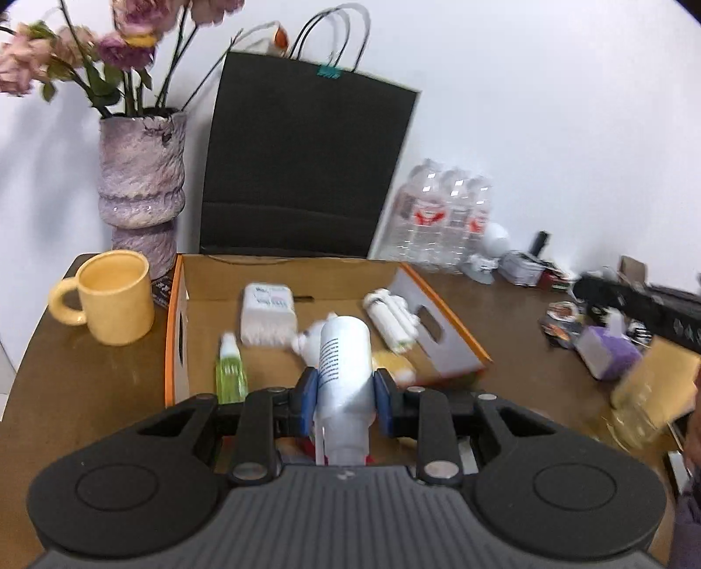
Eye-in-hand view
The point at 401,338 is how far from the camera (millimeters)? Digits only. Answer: 413
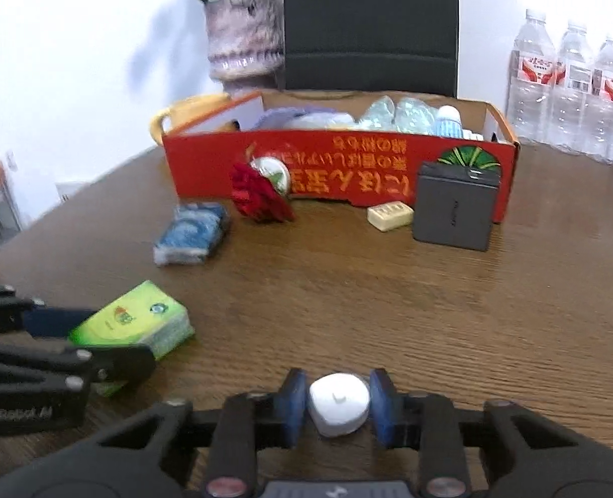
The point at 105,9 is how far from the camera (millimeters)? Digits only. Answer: 692
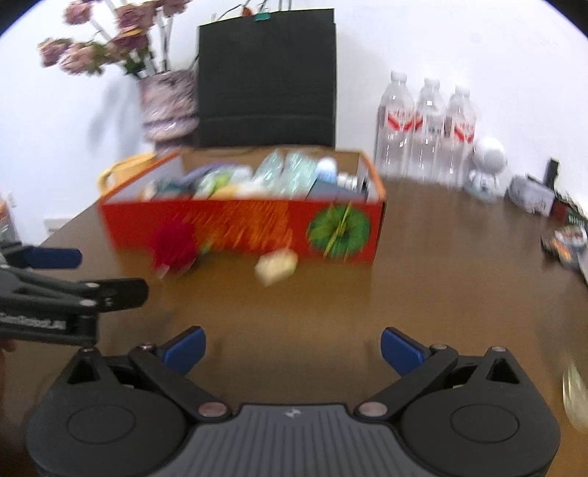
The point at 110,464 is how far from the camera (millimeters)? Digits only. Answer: 31
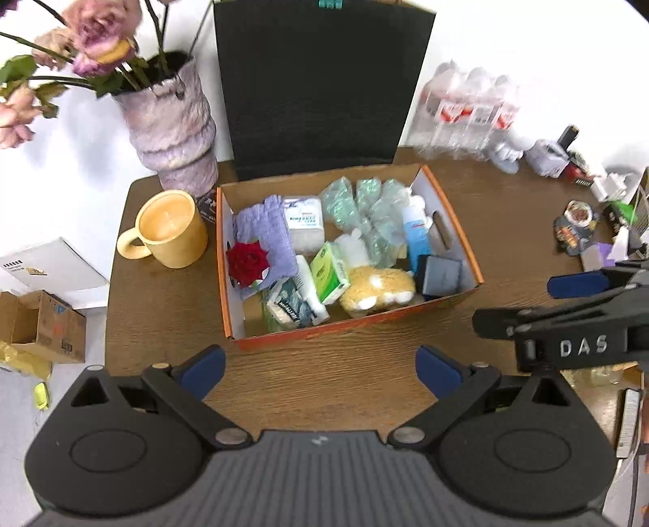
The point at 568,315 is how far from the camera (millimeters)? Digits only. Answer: 95
